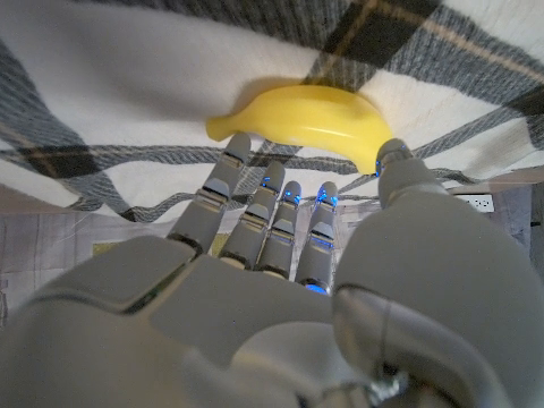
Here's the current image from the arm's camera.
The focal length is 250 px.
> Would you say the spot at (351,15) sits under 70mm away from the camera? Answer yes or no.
No.
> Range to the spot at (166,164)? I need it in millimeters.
251
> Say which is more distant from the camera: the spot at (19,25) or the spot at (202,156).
spot at (202,156)
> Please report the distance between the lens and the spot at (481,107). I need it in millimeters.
185
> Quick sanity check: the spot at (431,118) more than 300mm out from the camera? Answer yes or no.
No.
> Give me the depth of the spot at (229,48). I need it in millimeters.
121
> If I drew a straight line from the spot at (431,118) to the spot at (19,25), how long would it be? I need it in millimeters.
242
